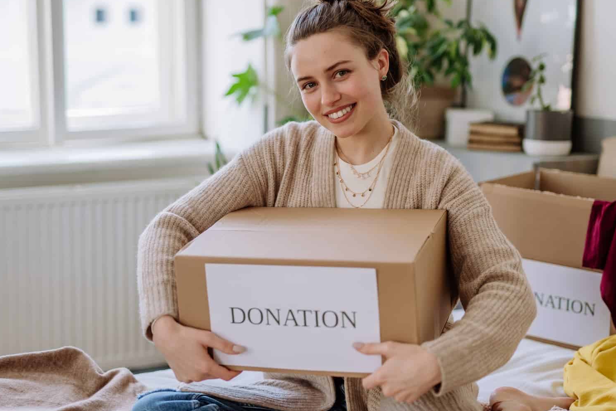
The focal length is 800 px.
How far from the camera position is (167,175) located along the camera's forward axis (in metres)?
2.88

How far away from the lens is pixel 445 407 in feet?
3.90

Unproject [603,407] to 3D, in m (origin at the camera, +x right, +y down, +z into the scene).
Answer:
(0.53, 0.36, 1.42)

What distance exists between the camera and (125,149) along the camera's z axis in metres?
2.94

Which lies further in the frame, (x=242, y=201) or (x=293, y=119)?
(x=293, y=119)

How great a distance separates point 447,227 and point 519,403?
0.38m

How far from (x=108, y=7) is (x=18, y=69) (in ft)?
1.31

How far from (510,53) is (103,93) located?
58.5 inches

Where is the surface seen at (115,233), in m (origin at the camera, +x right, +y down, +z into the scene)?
(-0.64, 0.09, 2.69)

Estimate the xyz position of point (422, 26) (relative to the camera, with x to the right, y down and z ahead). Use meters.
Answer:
(0.39, -0.60, 2.71)

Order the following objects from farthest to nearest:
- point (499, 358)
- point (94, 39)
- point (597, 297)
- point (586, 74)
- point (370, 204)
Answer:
point (94, 39)
point (586, 74)
point (597, 297)
point (370, 204)
point (499, 358)

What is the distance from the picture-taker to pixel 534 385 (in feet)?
5.40

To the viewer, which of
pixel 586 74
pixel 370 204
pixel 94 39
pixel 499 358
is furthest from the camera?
pixel 94 39

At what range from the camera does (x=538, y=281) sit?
189 centimetres

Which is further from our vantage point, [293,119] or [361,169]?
[293,119]

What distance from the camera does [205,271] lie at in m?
1.13

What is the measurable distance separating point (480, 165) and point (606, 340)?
3.15 feet

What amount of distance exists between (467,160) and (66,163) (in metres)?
1.31

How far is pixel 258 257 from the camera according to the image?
43.2 inches

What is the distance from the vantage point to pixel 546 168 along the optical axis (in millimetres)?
2331

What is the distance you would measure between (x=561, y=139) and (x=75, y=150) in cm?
166

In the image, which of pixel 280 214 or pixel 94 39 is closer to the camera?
pixel 280 214

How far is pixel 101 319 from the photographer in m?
2.73
